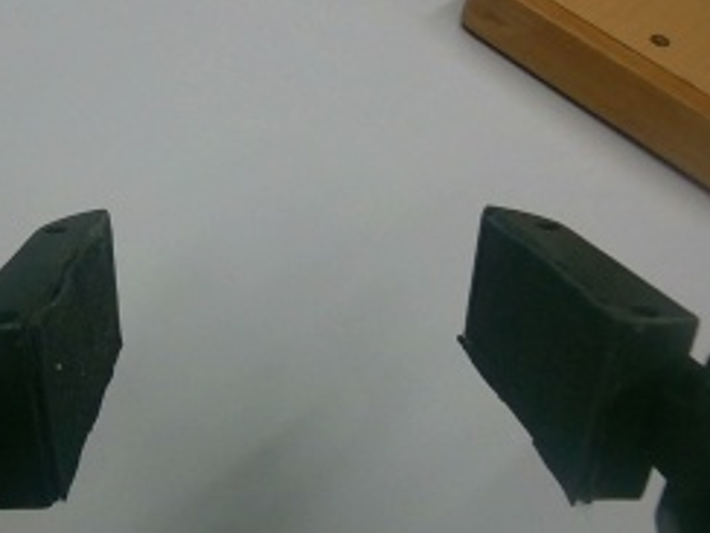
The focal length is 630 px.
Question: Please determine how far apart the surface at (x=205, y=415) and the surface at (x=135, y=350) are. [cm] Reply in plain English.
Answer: The 3D distance between the surface at (x=205, y=415) and the surface at (x=135, y=350) comes to 2.5 cm.

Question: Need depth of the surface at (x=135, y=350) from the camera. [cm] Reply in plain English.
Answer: From the viewpoint of this photo, the surface at (x=135, y=350) is 15.5 cm away.

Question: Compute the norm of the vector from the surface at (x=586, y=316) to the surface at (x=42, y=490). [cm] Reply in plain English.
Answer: The surface at (x=586, y=316) and the surface at (x=42, y=490) sit about 7.2 cm from each other.

